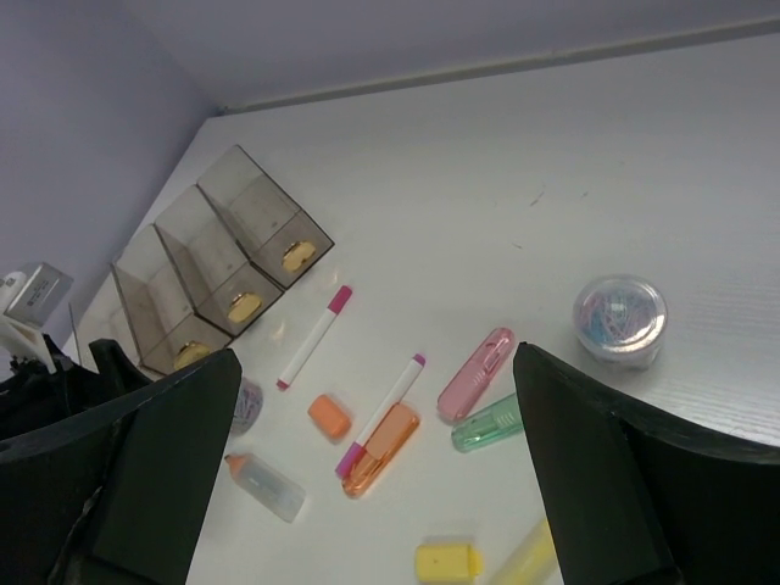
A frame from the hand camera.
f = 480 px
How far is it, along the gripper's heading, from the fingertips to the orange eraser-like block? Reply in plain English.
About 0.114m, forward only.
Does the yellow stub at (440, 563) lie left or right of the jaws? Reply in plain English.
The answer is right.
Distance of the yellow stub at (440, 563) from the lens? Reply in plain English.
The yellow stub at (440, 563) sits about 0.323m away.
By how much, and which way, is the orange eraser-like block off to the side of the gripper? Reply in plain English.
Estimate: 0.053m left.
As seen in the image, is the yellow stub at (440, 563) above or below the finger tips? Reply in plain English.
In the image, the yellow stub at (440, 563) is below the finger tips.
